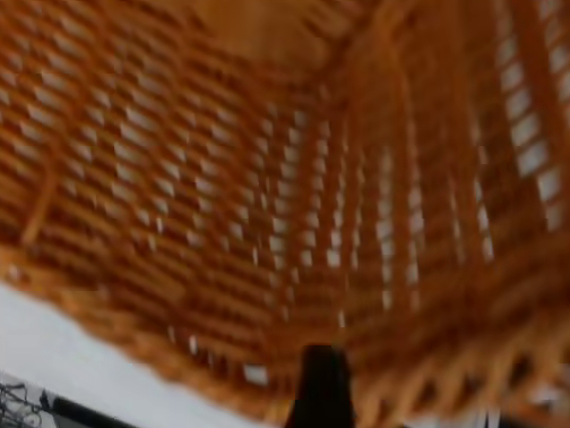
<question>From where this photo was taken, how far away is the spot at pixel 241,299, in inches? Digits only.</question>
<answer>7.6</answer>
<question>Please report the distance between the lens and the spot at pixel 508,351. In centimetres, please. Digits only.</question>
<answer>12.8</answer>
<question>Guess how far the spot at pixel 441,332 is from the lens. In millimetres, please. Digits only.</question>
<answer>142</answer>
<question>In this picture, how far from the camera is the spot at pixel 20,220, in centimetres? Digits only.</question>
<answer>17.8</answer>
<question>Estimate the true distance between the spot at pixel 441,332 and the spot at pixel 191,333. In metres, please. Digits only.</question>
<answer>0.072</answer>
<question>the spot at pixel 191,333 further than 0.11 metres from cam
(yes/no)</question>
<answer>yes</answer>
